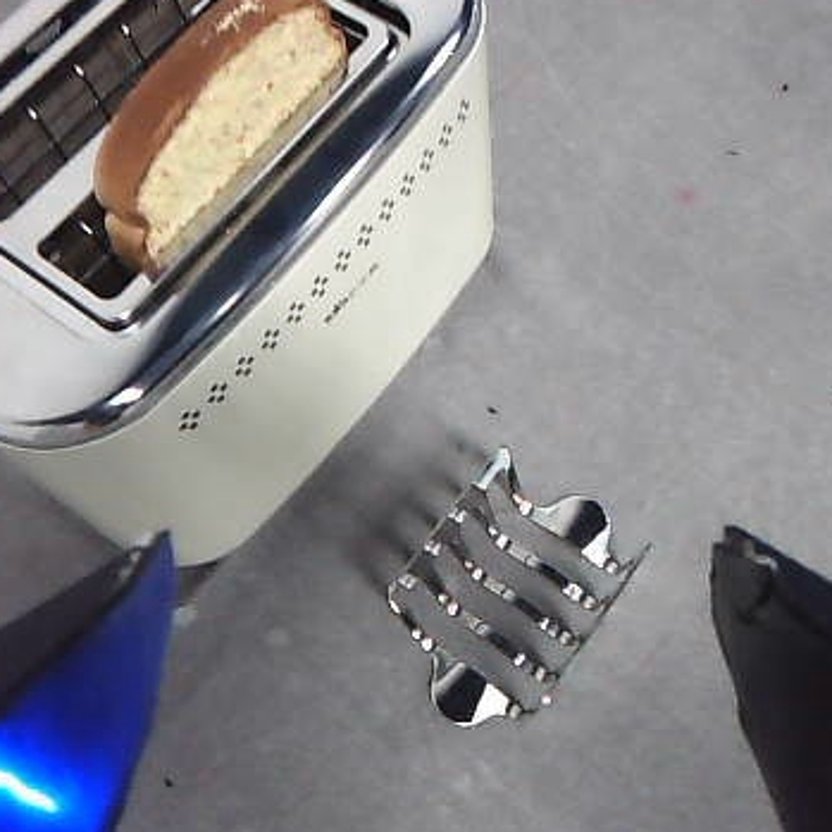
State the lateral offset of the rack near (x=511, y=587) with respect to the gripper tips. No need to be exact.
Right by 30 millimetres
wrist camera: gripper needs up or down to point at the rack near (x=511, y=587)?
Down
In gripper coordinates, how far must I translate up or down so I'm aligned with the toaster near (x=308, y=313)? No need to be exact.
Down by 56 millimetres
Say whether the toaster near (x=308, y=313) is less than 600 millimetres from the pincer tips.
Yes
